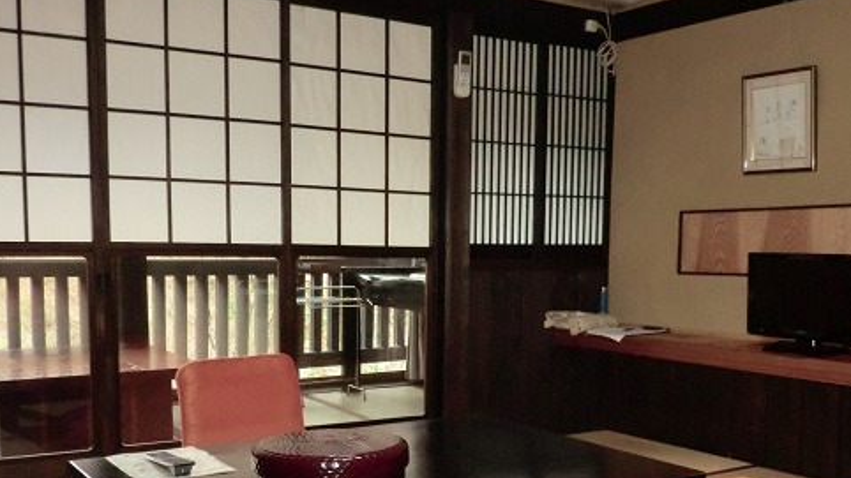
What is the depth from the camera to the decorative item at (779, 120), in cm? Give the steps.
Edge pixels: (779, 70), (779, 172)
Real size across the line of sight ≈ 38.6 cm
Size in pixels = 172 - 70 = 102 px
Focal length ≈ 940 px
Distance from the camera = focal length · real size / size in pixels = 940 · 38.6 / 102 = 355.7 cm
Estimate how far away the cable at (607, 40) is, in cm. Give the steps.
Edge pixels: (597, 19), (608, 74)
Real size across the line of sight ≈ 25.1 cm
Size in pixels = √((608 - 597)² + (74 - 19)²) = 56 px
Distance from the camera = focal length · real size / size in pixels = 940 · 25.1 / 56 = 421.3 cm
